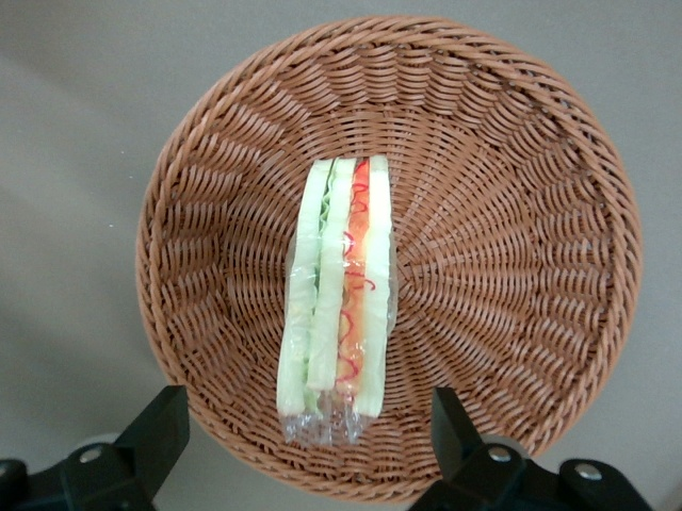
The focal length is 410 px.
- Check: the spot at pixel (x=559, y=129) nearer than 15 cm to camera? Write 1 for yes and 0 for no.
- 0
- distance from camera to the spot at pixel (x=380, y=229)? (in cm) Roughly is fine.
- about 22 cm
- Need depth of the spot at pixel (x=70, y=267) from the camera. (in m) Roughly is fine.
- about 0.30 m
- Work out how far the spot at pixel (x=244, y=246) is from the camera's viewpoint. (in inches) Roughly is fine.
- about 11 in
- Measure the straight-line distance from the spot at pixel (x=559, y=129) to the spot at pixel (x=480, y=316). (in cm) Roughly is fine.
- about 13 cm
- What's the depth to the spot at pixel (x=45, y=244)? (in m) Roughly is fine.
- about 0.30 m
